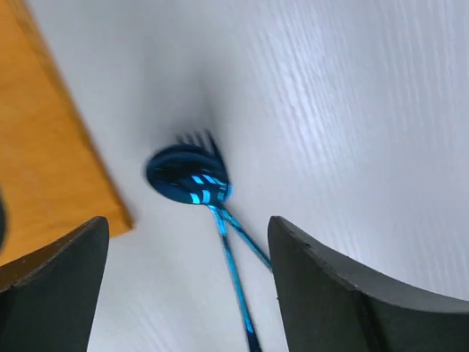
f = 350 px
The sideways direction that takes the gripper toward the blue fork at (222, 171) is right.
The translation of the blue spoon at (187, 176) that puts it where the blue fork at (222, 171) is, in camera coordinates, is 2.0 centimetres right, 0.3 centimetres up and 0.8 centimetres forward.
